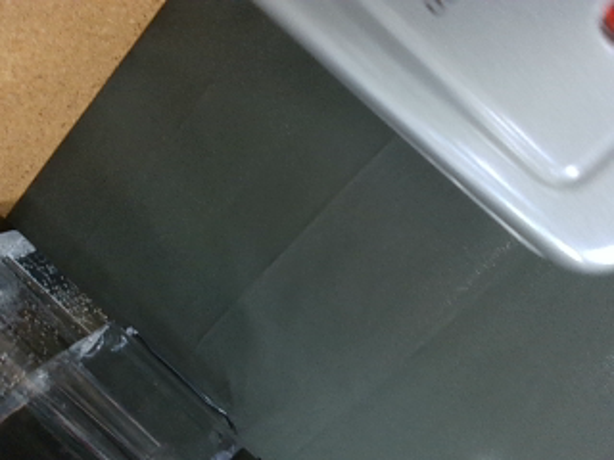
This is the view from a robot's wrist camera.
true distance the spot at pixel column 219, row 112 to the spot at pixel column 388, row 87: 37 cm.
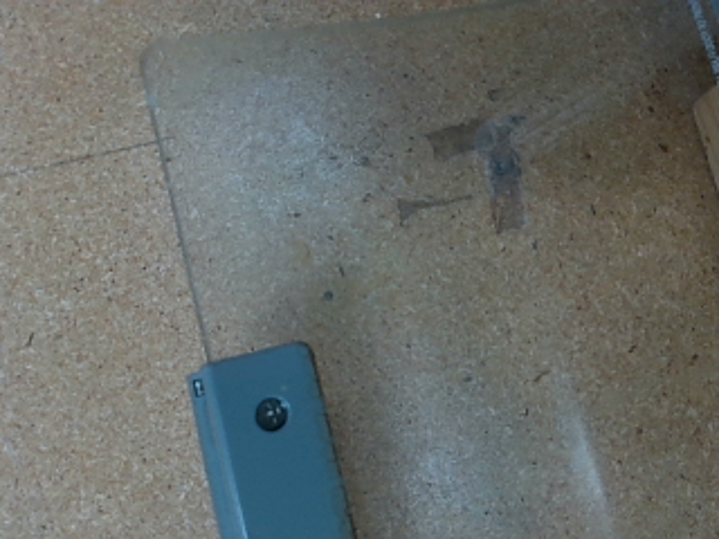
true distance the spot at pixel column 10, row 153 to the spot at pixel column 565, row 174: 21 cm.
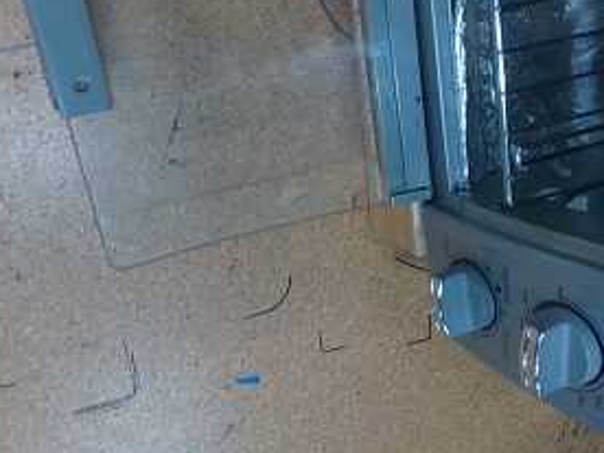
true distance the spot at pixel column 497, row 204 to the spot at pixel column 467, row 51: 8 cm.
